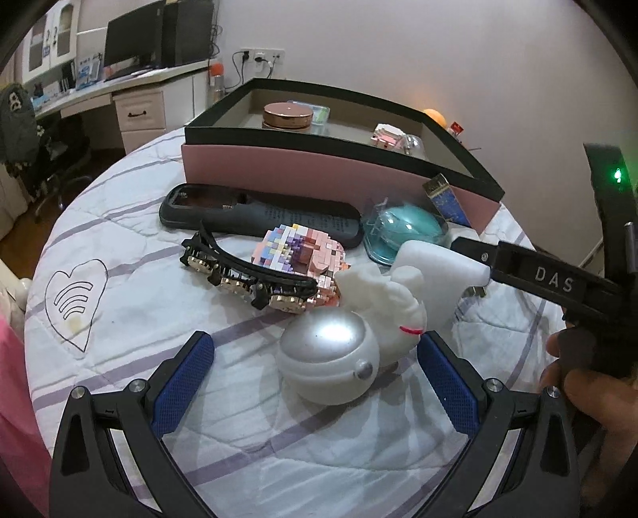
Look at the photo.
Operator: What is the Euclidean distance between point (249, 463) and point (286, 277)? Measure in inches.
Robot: 4 inches
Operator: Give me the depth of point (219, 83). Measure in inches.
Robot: 39 inches
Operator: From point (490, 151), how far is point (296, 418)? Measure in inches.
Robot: 69 inches
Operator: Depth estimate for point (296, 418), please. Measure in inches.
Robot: 4 inches
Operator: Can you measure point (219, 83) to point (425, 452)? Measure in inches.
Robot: 59 inches
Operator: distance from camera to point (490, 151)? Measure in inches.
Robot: 46 inches
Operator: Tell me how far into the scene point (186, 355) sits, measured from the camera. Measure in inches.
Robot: 3 inches
